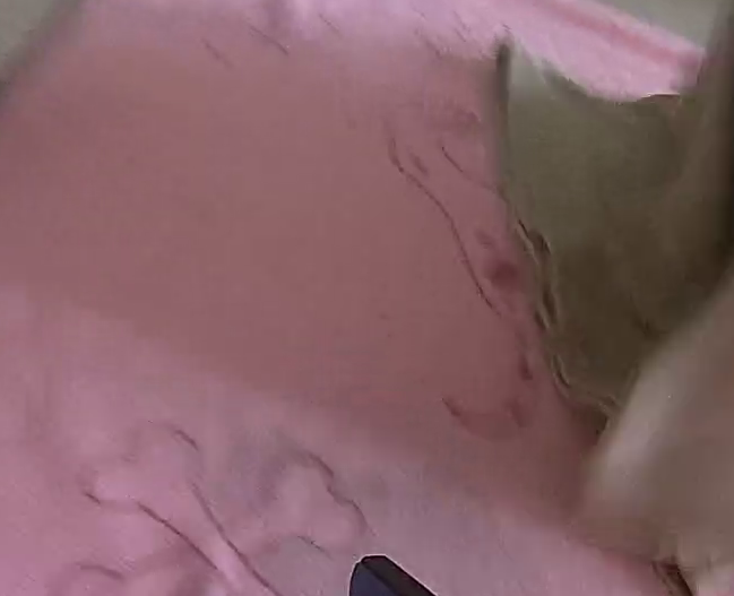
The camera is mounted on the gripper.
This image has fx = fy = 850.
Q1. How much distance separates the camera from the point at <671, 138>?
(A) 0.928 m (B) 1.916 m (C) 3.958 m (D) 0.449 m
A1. (D) 0.449 m

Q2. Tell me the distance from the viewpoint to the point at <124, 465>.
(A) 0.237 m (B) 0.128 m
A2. (A) 0.237 m

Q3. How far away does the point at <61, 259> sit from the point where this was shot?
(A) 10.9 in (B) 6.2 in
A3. (A) 10.9 in

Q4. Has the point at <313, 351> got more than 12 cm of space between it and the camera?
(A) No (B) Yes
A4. (B) Yes

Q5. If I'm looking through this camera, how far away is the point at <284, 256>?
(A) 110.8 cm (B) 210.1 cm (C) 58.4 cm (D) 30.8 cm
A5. (D) 30.8 cm

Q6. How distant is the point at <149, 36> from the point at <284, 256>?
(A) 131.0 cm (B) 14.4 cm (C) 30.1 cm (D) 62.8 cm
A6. (B) 14.4 cm

